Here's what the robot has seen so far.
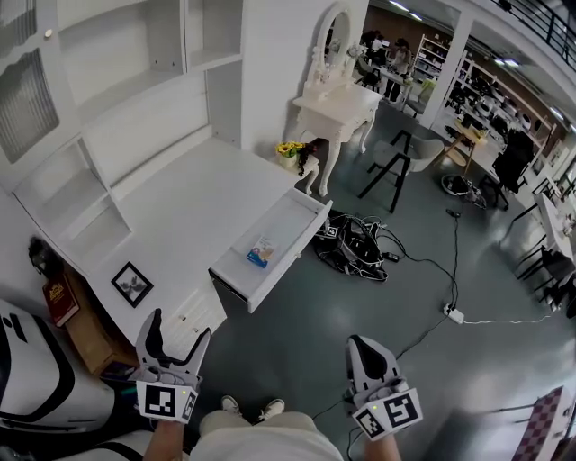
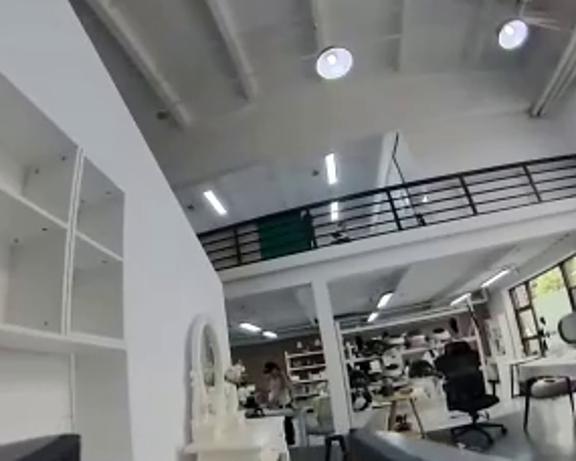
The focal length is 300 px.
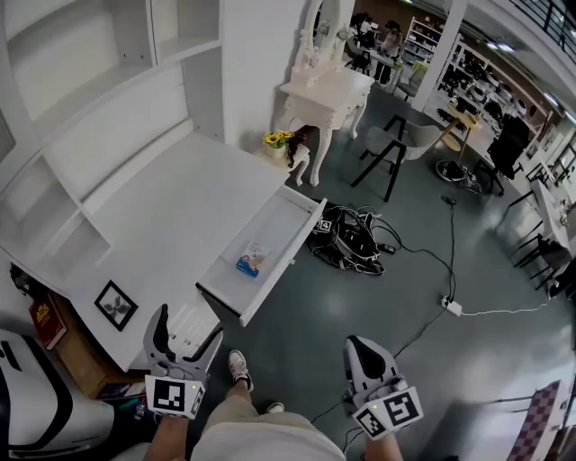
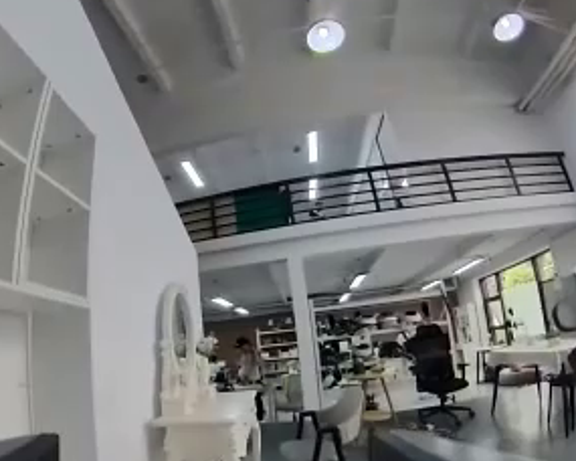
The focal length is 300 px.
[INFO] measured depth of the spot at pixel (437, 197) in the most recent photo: 5.00 m
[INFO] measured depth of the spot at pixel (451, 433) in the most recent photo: 2.56 m
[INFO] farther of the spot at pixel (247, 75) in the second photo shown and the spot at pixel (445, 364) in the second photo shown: the spot at pixel (247, 75) in the second photo shown
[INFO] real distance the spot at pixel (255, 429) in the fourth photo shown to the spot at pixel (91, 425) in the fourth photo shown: 1.64 m
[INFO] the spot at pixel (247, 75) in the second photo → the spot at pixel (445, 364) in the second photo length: 5.46 m
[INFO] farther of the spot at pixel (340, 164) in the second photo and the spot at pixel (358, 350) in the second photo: the spot at pixel (340, 164) in the second photo
